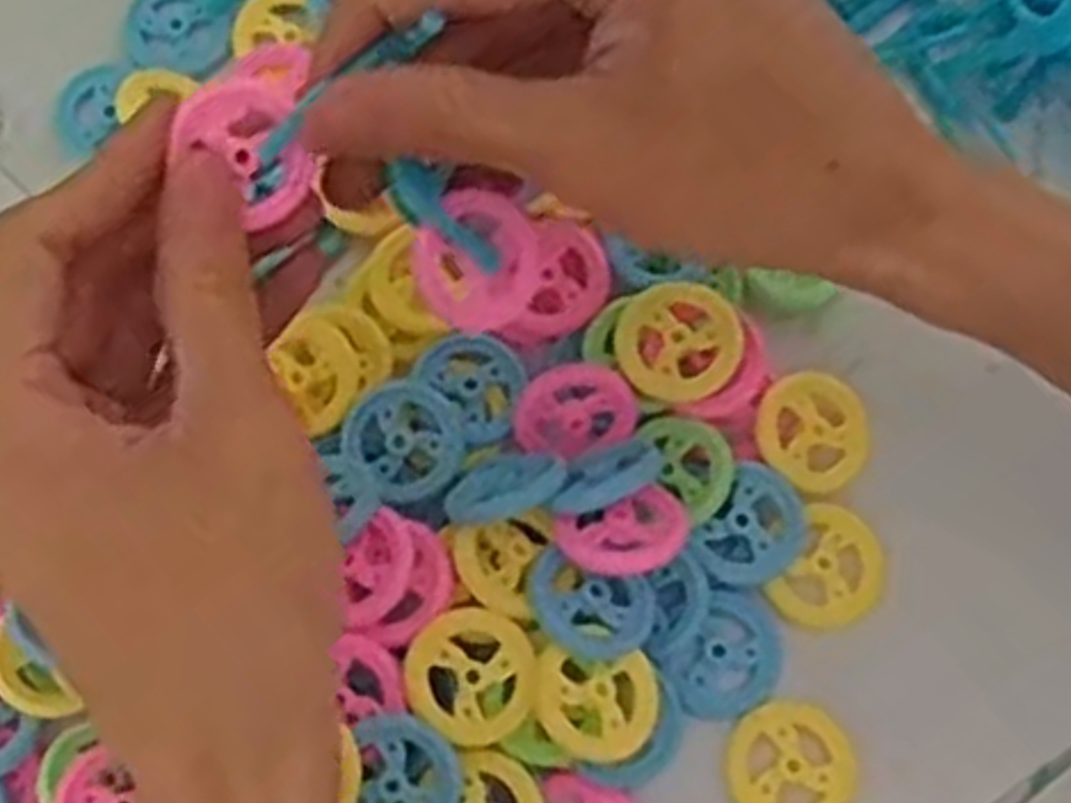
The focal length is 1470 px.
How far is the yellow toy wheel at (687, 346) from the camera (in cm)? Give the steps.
Edges: (610, 345), (748, 345)
Physical size ~ 3.3 cm
Apparent size = 748 - 610 = 138 px
Depth = focal length * physical size / apparent size = 1470 * 3.3 / 138 = 35.2 cm
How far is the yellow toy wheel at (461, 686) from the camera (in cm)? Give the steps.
Edges: (469, 605), (469, 750)
Physical size ~ 3.2 cm
Apparent size = 750 - 605 = 145 px
Depth = focal length * physical size / apparent size = 1470 * 3.2 / 145 = 32.4 cm
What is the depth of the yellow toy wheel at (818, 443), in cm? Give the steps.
Edges: (811, 371), (811, 500)
Physical size ~ 3.2 cm
Apparent size = 500 - 371 = 129 px
Depth = focal length * physical size / apparent size = 1470 * 3.2 / 129 = 36.5 cm
